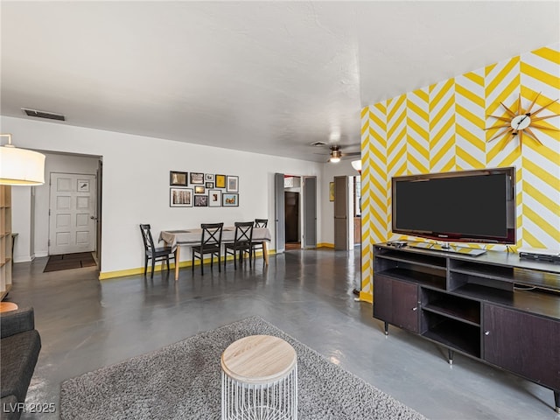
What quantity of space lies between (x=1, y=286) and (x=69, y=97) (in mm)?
2739

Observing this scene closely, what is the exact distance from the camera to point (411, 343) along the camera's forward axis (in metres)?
2.38

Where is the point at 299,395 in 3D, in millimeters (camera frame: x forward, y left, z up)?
(1723, -130, -1218)

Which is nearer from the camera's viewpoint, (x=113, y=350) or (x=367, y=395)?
(x=367, y=395)

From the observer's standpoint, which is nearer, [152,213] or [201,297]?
[201,297]

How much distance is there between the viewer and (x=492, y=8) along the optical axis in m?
1.69

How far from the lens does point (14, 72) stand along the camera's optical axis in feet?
8.15

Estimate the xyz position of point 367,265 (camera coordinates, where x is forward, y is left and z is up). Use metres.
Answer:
(3.40, -1.13, -0.72)

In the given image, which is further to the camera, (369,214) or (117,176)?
(117,176)

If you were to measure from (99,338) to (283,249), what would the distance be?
4916 millimetres

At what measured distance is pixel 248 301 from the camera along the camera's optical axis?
342cm

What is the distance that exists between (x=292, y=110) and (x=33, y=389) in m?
3.64

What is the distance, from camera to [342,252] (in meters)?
6.85

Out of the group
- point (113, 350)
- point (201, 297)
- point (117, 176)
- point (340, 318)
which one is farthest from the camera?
point (117, 176)

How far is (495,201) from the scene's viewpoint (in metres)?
2.00

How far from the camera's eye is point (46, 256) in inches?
250

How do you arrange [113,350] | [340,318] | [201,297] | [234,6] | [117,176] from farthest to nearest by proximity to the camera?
[117,176] → [201,297] → [340,318] → [113,350] → [234,6]

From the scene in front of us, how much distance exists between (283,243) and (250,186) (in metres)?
1.80

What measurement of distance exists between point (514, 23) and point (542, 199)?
4.37 feet

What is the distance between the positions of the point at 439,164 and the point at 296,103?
1.80 meters

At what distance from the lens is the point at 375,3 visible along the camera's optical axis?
165cm

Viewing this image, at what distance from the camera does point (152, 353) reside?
7.30 feet

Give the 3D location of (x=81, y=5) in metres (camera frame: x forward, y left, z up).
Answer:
(1.66, 1.26, 1.29)
